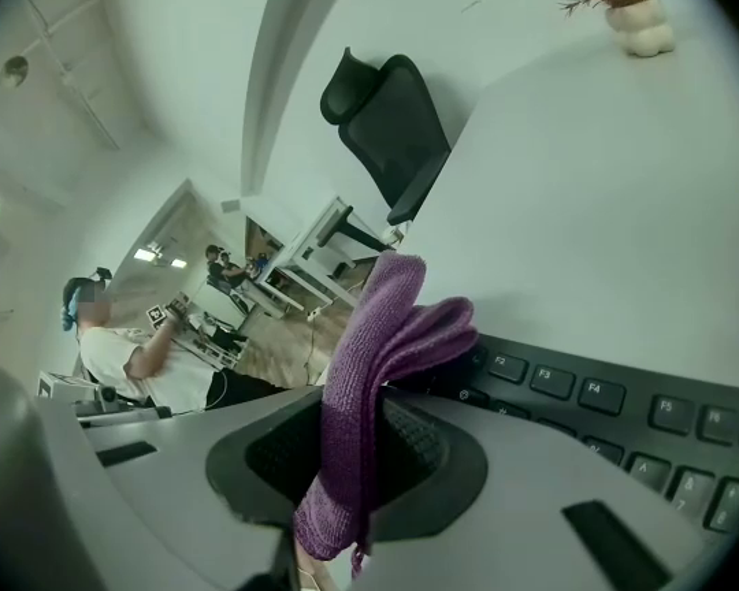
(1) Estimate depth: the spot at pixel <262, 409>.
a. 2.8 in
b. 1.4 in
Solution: a.
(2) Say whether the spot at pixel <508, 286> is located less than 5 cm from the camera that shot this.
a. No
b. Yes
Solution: a.
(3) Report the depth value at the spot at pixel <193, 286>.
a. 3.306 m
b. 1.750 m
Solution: a.
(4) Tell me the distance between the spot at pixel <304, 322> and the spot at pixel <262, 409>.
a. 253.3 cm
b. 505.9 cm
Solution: a.
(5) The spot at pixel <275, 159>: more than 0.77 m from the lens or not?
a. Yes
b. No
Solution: a.
